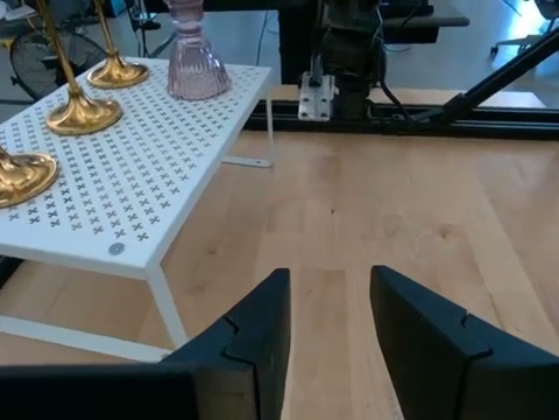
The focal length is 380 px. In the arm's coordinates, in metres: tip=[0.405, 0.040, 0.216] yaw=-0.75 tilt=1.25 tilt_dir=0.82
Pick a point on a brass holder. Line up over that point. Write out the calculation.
Brass holder: at (15, 176)
Spot straight below the gripper: below the picture
Gap right in the picture ≈ -0.210 m
Gap up in the picture ≈ 0.152 m
Picture right, in the arm's axes = (cos(yaw), sin(yaw)) = (cos(-0.75), sin(-0.75)) = (0.732, -0.682)
Picture up, in the arm's axes = (-sin(yaw), cos(yaw)) = (0.682, 0.732)
Move = gap right × picture right + gap up × picture up = -0.210 × (0.732, -0.682) + 0.152 × (0.682, 0.732) = (-0.050, 0.254) m
Goal = tip + move = (0.405, 0.040) + (-0.050, 0.254) = (0.355, 0.294) m
Distance to move = √((-0.050)² + 0.254²) = 0.259 m
Lined up already (within 0.02 m)? 0.259 ≥ 0.02, so no
